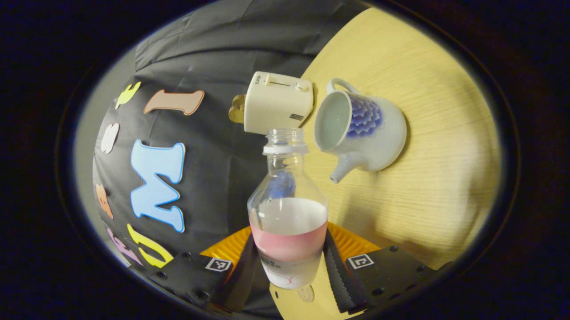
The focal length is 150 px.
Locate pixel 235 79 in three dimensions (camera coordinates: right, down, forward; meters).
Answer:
(-0.241, -0.455, 0.544)

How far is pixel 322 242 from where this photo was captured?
9.7 centimetres

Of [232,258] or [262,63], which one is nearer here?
[232,258]

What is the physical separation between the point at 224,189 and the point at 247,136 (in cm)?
24.3

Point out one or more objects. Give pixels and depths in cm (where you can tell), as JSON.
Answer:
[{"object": "open teapot", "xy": [360, 129], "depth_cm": 9.4}, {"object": "water bottle", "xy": [287, 209]}, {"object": "white toaster", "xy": [277, 102], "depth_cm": 29.6}, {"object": "tabletop", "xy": [427, 133]}]

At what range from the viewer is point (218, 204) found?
0.460 metres

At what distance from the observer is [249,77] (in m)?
0.566

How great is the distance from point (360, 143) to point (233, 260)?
13.6 cm

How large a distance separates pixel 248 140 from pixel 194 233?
1.582 ft

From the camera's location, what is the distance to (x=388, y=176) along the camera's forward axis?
0.130 meters

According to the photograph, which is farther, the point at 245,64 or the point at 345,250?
the point at 245,64

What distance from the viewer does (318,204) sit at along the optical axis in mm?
93

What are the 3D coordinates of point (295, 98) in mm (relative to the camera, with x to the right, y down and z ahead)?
(24, -168, 297)

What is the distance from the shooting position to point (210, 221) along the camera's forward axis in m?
0.440

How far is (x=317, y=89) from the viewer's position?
31.1cm

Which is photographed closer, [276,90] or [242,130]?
[276,90]

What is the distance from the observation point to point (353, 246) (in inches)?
3.15

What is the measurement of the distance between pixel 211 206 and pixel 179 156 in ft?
0.812
